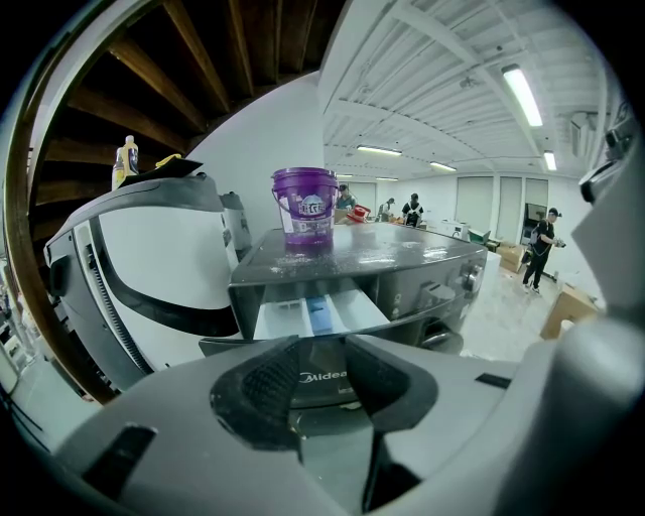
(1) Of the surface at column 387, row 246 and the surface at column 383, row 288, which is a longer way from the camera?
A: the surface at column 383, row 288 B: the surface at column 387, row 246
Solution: B
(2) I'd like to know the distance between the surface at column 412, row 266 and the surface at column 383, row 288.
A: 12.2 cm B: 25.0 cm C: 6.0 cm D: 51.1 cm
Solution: C
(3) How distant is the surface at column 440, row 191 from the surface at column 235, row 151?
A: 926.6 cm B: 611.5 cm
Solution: B
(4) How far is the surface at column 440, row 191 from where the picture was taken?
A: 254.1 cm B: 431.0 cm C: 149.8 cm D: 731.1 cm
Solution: B
